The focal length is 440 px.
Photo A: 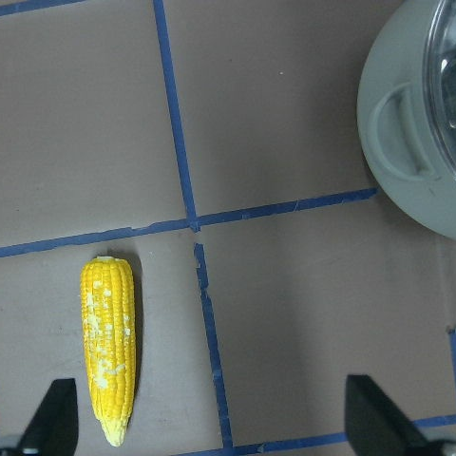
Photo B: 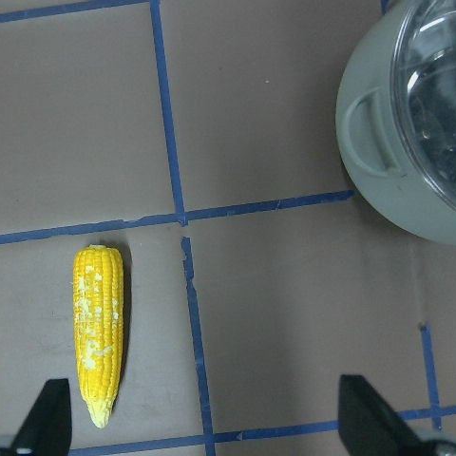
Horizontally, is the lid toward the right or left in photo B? right
